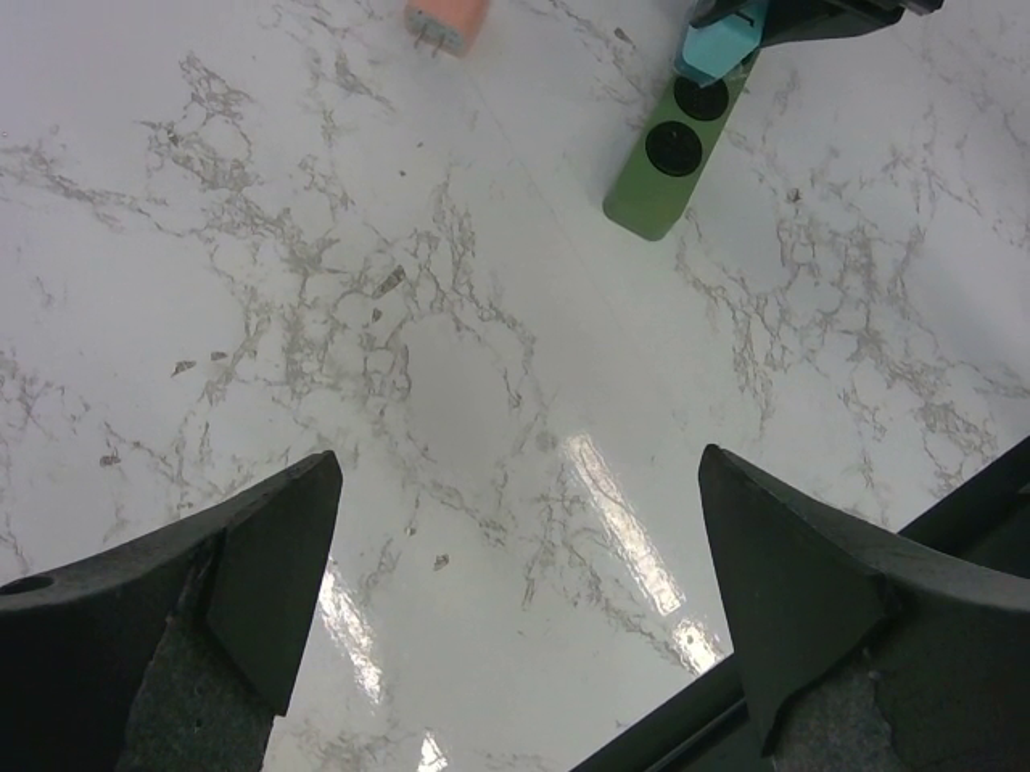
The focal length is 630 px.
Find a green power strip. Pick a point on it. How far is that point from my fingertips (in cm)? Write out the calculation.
Where the fingertips would meet: at (517, 467), depth: about 14.9 cm
Green power strip: at (649, 197), depth: about 38.6 cm
Ahead = object depth - fingertip depth = 38.6 - 14.9 = 23.7 cm
Right of the fingertips: about 7.8 cm
Down from the fingertips: about -13.6 cm
Distance = sqrt(ahead^2 + right^2 + down^2) = sqrt(23.7^2 + 7.8^2 + (-13.6)^2) = 28.4 cm
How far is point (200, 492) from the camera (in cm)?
34.6
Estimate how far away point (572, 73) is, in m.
0.422
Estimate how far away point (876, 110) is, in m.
0.458
